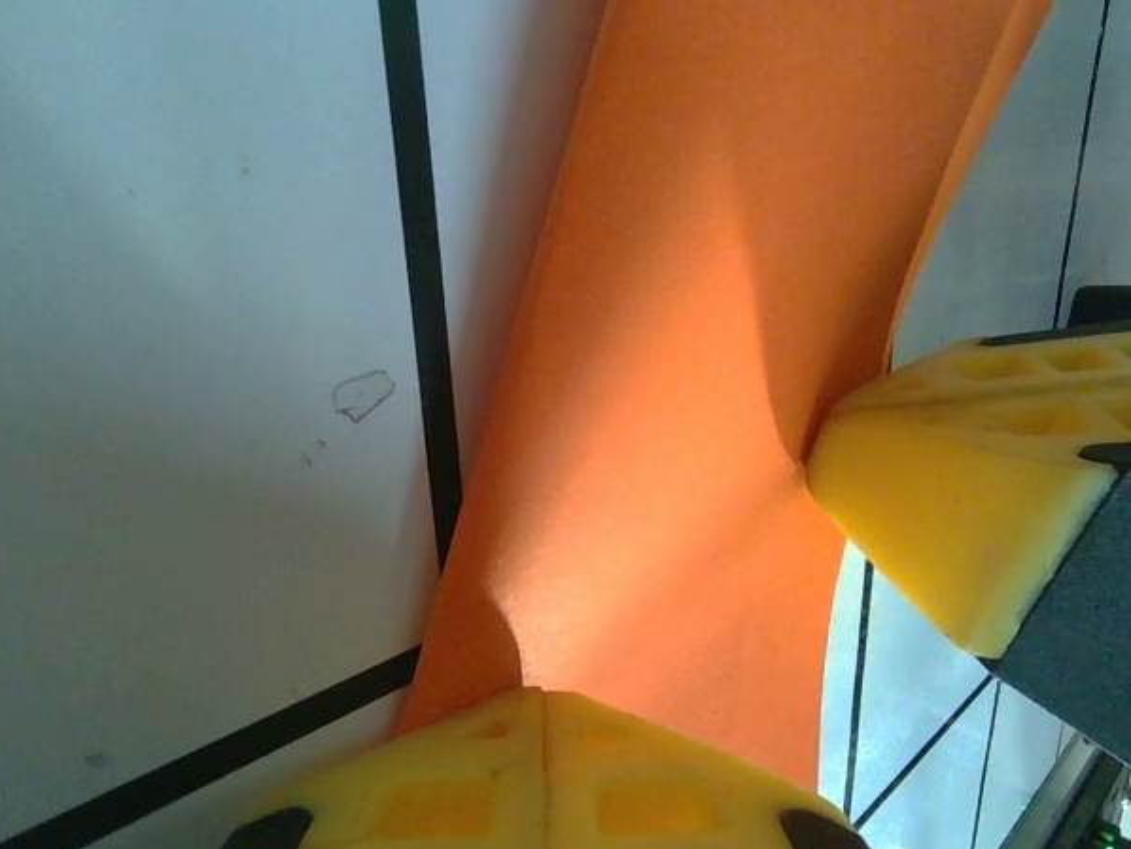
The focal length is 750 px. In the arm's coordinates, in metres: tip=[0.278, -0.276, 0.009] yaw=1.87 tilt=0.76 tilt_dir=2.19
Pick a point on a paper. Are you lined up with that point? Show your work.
Paper: pixel (713, 324)
Going straight down, the gripper lands at: (527, 726)
Gap right in the image ~ 0.028 m
Gap up in the image ~ 0.049 m
Image right, in the arm's axes = (cos(yaw), sin(yaw)) = (cos(1.87), sin(1.87)) = (-0.295, 0.956)
Image up, in the arm's axes = (-sin(yaw), cos(yaw)) = (-0.956, -0.295)
Move = gap right * image right + gap up * image up = 0.028 * (-0.295, 0.956) + 0.049 * (-0.956, -0.295) = (-0.055, 0.012) m
Target = tip + move = (0.278, -0.276) + (-0.055, 0.012) = (0.223, -0.264) m
Distance to move = sqrt((-0.055)**2 + 0.012**2) = 0.056 m
Lined up (within 0.02 m)? 0.056 >= 0.02, so no
